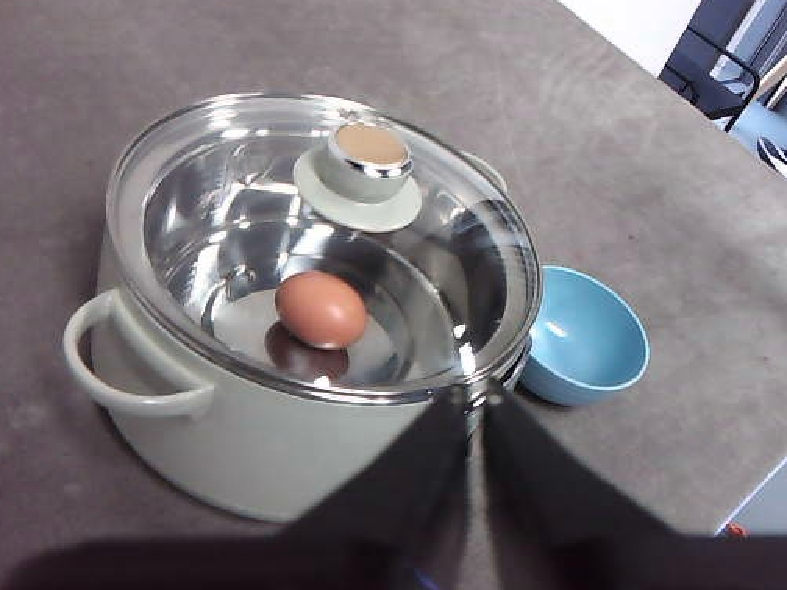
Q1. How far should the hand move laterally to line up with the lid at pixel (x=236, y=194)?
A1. It comes to 15.1 centimetres left.

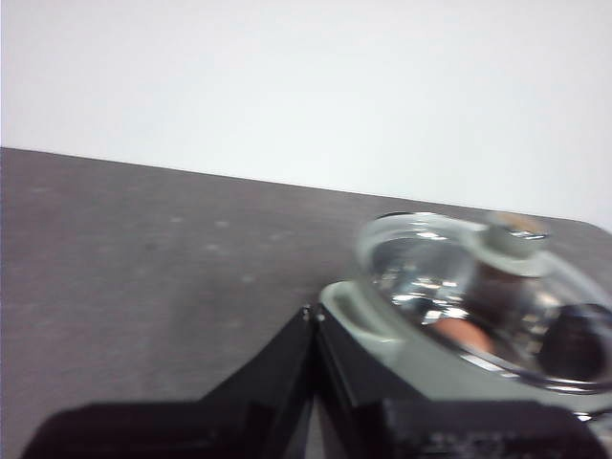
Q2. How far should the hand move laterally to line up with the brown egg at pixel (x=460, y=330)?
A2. It comes to 12.7 centimetres right.

